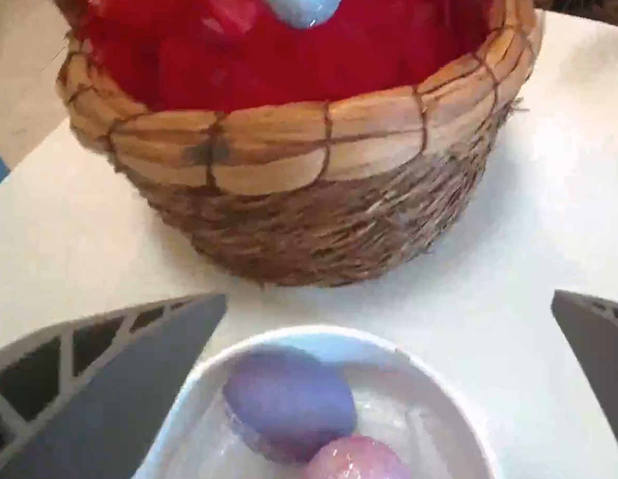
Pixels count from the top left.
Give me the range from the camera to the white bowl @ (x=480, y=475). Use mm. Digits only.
180
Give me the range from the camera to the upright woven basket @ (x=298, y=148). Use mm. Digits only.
179
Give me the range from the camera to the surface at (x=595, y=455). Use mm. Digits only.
216
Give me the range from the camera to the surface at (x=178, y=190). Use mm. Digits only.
208
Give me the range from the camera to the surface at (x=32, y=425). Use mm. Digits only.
70
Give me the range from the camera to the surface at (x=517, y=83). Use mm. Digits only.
203
